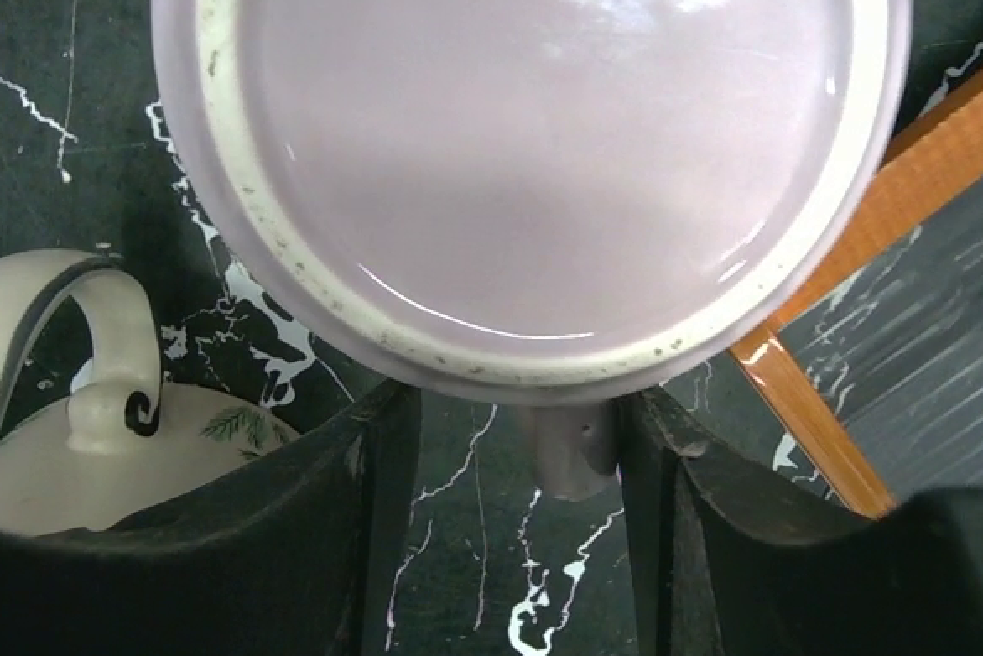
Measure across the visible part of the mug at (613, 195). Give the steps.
Actual span ≈ 9.3 cm
Opposite edges: (198, 195), (859, 195)
Span in pixels = 859 - 198 = 661 px
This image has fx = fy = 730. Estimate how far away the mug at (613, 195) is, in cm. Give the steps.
Distance from the camera = focal length · actual span / span in pixels = 730 · 9.3 / 661 = 10.3 cm
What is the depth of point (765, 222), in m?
0.106
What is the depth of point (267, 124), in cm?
9.2
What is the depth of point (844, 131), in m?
0.103
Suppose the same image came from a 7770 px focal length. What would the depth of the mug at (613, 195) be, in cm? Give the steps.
Distance from the camera = focal length · actual span / span in pixels = 7770 · 9.3 / 661 = 109.3 cm
